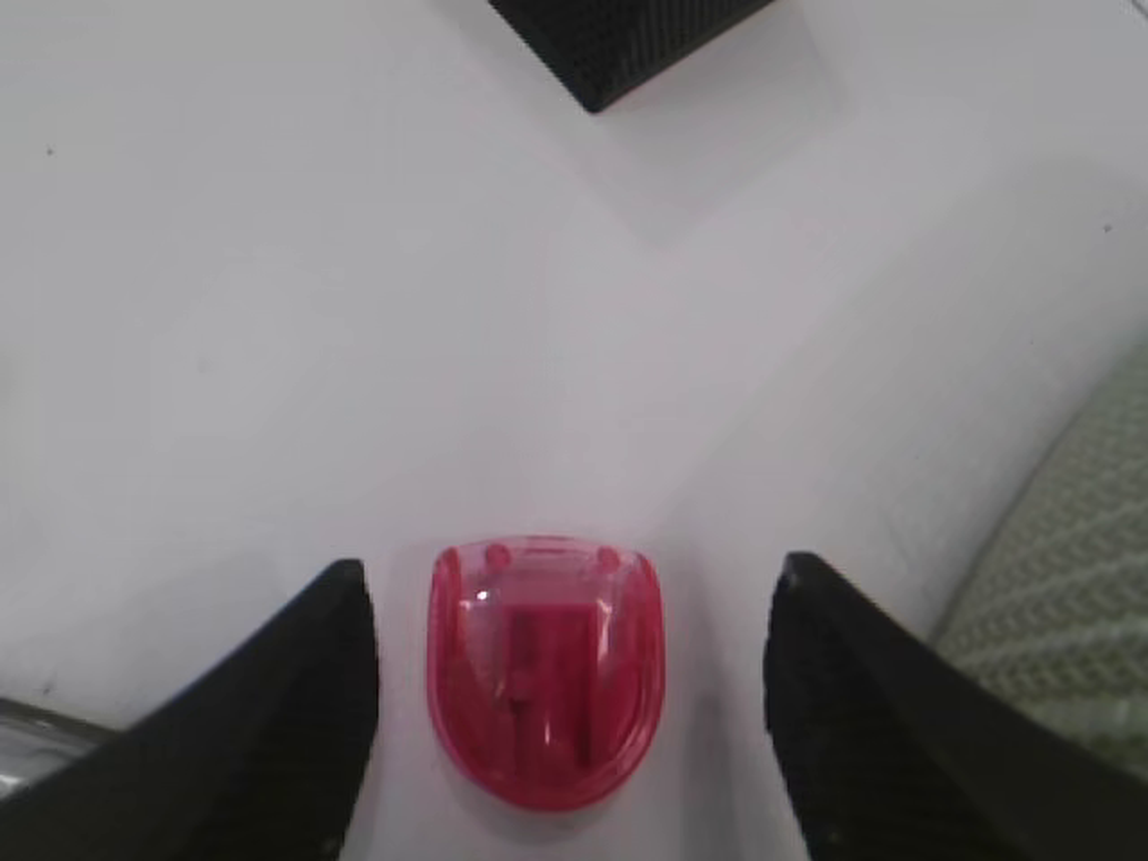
Q: Is the width of the red pencil sharpener at (542, 669) above 6.8 cm?
A: No
Q: What is the distance between the camera and the red pencil sharpener at (542, 669) in cm?
A: 13.6 cm
